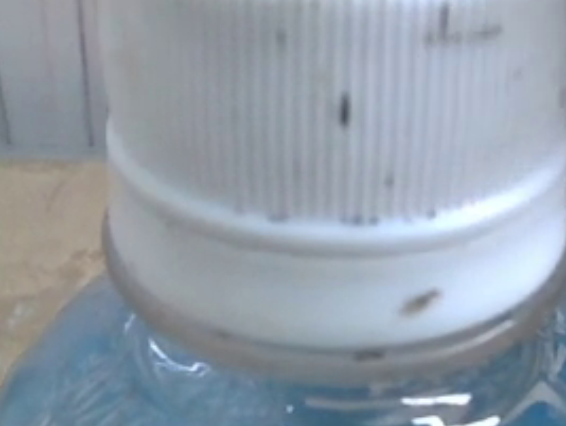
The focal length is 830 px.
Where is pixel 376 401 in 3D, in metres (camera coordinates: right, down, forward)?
(0.007, 0.014, 0.062)

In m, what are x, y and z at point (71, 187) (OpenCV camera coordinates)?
(-0.165, -0.021, 0.657)

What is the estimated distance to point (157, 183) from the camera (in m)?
0.060

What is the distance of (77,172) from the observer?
2.195 feet

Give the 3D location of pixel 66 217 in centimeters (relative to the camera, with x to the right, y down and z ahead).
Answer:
(-16.2, 0.2, 63.4)

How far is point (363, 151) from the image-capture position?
5.3 cm

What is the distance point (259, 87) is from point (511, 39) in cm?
1.7

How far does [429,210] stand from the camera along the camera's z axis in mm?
56

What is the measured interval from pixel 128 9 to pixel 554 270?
0.039m

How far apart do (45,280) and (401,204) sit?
564 mm

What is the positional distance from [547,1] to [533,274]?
0.84 inches

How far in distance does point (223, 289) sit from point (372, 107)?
1.8cm

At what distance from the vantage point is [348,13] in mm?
48

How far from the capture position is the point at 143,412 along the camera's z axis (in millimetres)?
66

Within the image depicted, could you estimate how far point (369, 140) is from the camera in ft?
0.174

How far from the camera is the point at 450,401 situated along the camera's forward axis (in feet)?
0.207

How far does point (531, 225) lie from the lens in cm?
6.1
